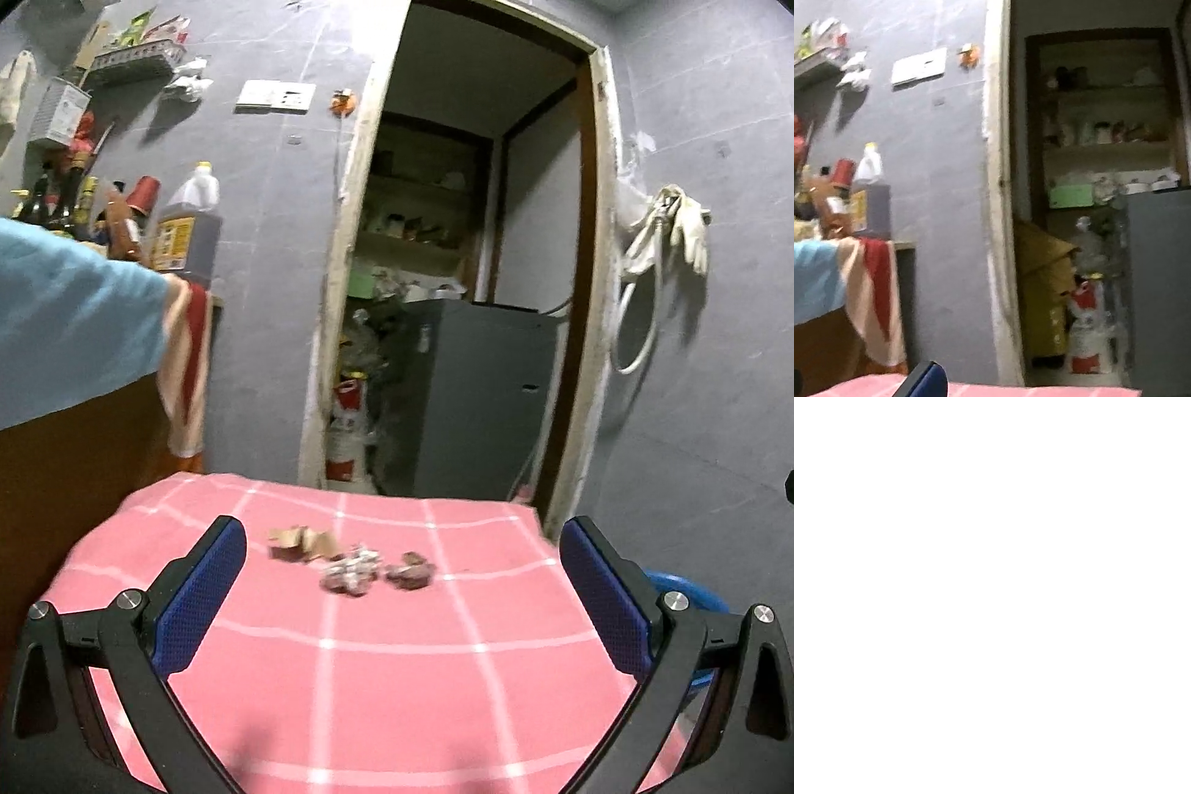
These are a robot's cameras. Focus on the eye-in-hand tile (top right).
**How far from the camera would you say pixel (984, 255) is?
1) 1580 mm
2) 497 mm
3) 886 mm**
3

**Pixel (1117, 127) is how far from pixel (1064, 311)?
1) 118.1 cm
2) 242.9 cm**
1

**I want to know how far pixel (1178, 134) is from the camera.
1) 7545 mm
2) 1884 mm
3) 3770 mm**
2

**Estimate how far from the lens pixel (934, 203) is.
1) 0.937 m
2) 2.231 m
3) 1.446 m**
1

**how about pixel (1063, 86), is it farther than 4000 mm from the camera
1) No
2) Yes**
1

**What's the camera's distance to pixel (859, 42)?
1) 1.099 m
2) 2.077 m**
1

